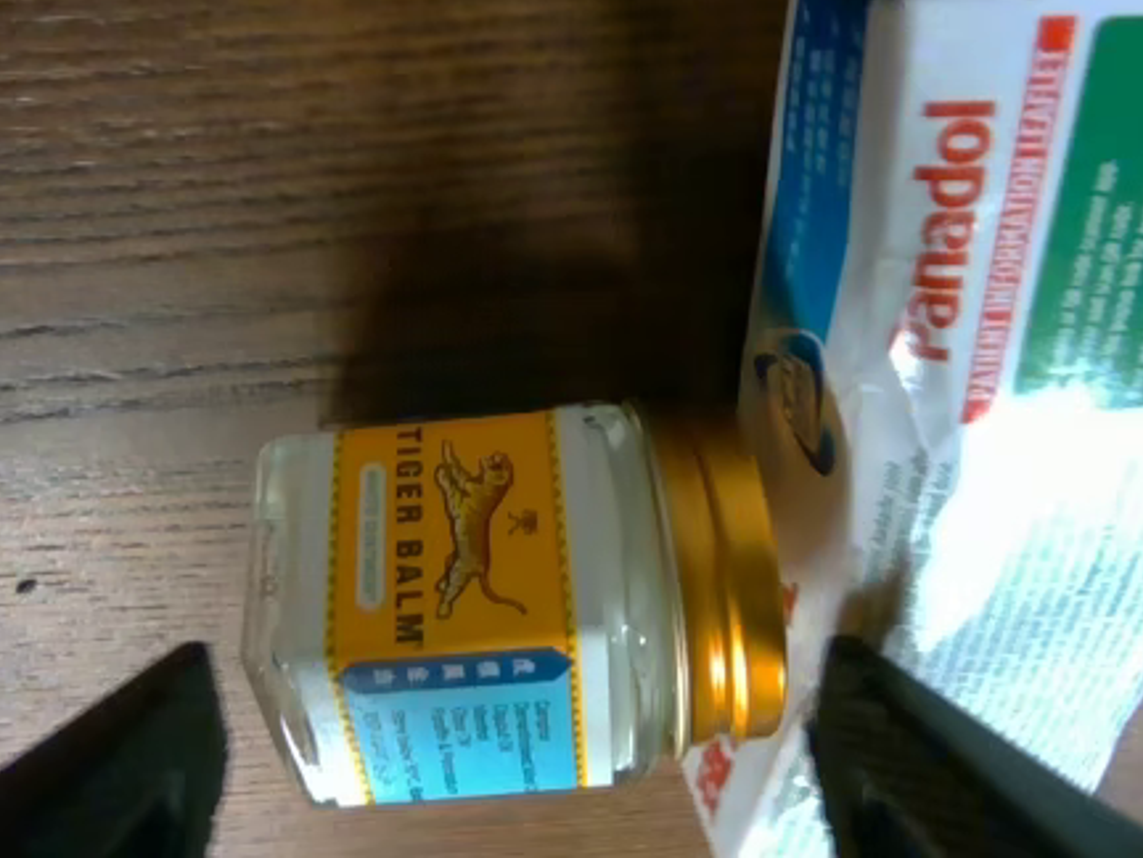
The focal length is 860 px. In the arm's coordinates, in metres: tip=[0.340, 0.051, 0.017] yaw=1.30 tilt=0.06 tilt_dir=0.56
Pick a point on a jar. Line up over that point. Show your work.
Jar: at (514, 620)
Going straight down, the gripper lands at: (519, 687)
Error right in the image ≈ -0.001 m
Error up in the image ≈ 0.017 m
Image right, in the arm's axes = (cos(yaw), sin(yaw)) = (cos(1.30), sin(1.30)) = (0.267, 0.964)
Image up, in the arm's axes = (-sin(yaw), cos(yaw)) = (-0.964, 0.267)
Move = error right * image right + error up * image up = -0.001 * (0.267, 0.964) + 0.017 * (-0.964, 0.267) = (-0.017, 0.004) m
Goal = tip + move = (0.340, 0.051) + (-0.017, 0.004) = (0.323, 0.055) m
Distance to move = sqrt((-0.017)^2 + 0.004^2) = 0.017 m
Lined up before the move (within 0.02 m)? 0.017 < 0.02, so yes
